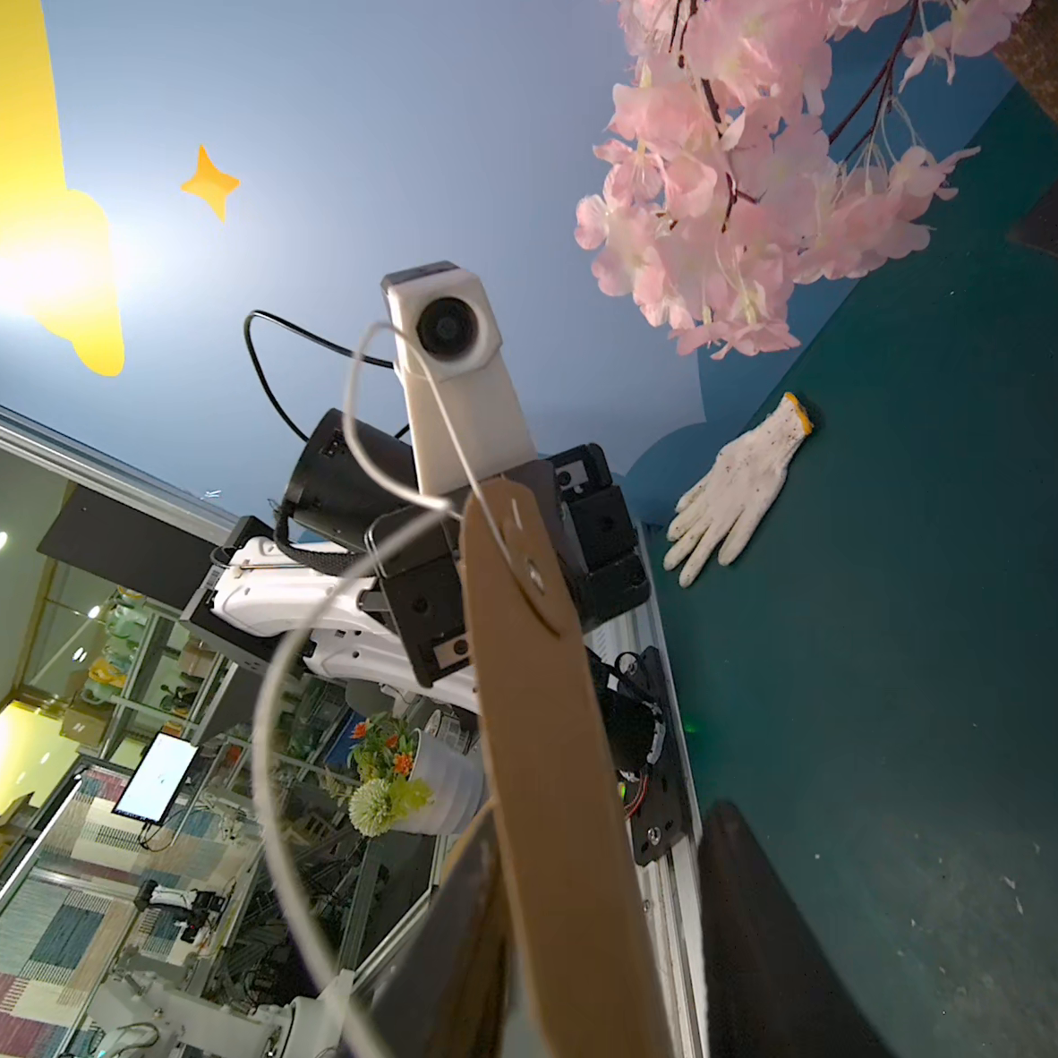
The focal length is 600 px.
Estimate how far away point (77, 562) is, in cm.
87.9
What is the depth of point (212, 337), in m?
0.71
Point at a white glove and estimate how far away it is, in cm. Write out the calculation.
Location: (729, 501)
Endpoints: (676, 566), (804, 412)
Size in the image = √((804 - 676)² + (566 - 412)²) = 200 px
Real size ≈ 22.1 cm
Depth = focal length × real size / size in the image = 600 × 22.1 / 200 = 66.3 cm
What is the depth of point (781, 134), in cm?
25.3
